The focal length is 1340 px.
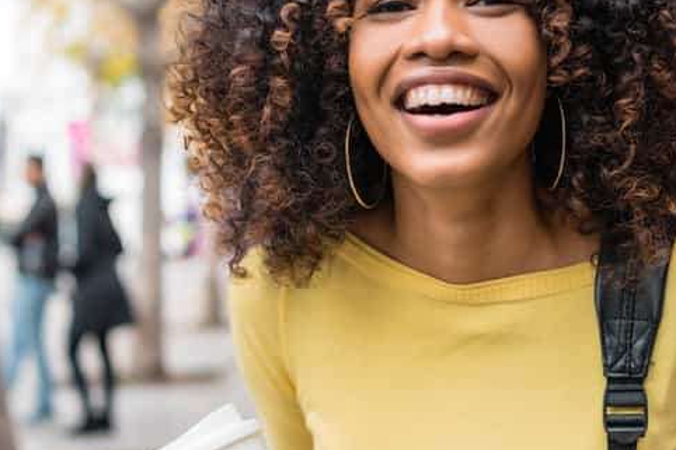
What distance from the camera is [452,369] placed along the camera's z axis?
1744 mm

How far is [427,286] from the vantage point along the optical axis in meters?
1.80

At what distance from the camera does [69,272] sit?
10.4 m

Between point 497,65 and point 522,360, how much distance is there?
1.25ft

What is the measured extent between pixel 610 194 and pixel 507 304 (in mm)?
203

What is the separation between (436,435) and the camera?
172cm

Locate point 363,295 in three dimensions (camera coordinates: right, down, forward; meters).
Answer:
(0.04, 0.10, 1.85)

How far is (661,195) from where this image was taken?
1.75 m

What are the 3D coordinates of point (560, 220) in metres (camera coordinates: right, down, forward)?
(0.31, -0.01, 1.84)

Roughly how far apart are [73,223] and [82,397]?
154cm

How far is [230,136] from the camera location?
1.97 meters

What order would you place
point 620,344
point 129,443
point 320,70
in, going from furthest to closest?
point 129,443, point 320,70, point 620,344

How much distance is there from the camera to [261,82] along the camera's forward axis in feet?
6.34

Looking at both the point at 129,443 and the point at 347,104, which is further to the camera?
the point at 129,443

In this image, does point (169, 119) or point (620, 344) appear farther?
point (169, 119)

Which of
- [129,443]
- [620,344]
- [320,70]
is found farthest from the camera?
[129,443]

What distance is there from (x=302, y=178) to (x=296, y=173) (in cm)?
1

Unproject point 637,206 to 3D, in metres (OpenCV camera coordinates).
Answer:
(0.39, -0.02, 1.72)

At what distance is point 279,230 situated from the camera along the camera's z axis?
1876 mm

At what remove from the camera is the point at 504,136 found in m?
1.70

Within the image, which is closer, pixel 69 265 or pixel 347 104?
pixel 347 104

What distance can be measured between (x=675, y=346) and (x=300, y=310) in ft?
1.77

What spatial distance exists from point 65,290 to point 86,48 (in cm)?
1519
